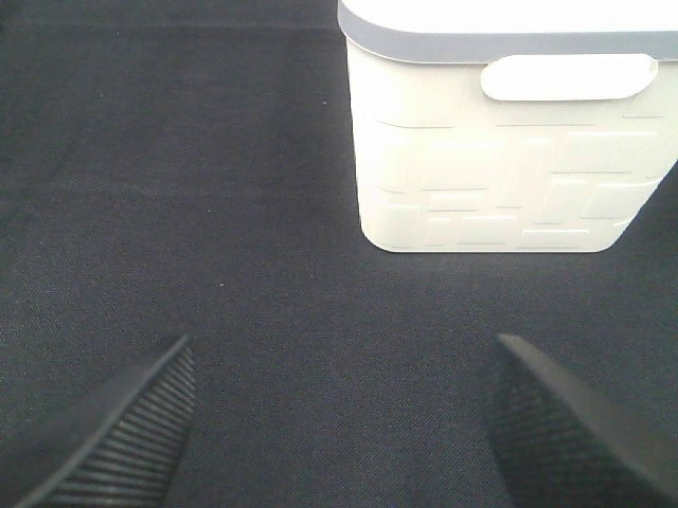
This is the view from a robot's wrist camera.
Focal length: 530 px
The camera is separated from the white bin located at [499, 169] by 35 centimetres.
Of the spot at [285, 387] and the spot at [89, 241], the camera is farther from the spot at [89, 241].
The difference in camera distance, the spot at [104, 44] minus the spot at [587, 195], is 24 centimetres.
The spot at [211, 357] appears at a camera distance of 38 centimetres.
The distance from the camera to the spot at [660, 175] is 36 centimetres.
From where the picture was taken, the spot at [435, 442] is about 34 centimetres away.
